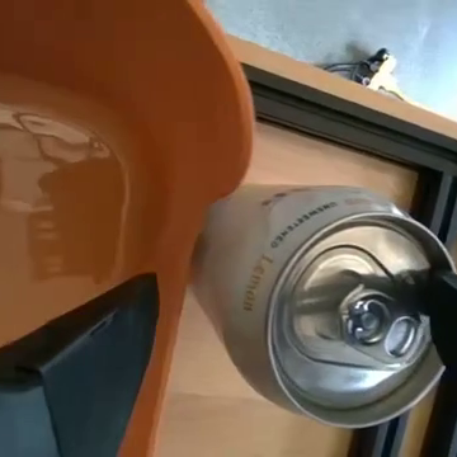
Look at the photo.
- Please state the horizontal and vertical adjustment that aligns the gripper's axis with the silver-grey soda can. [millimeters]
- Right by 4 millimeters, up by 14 millimeters.
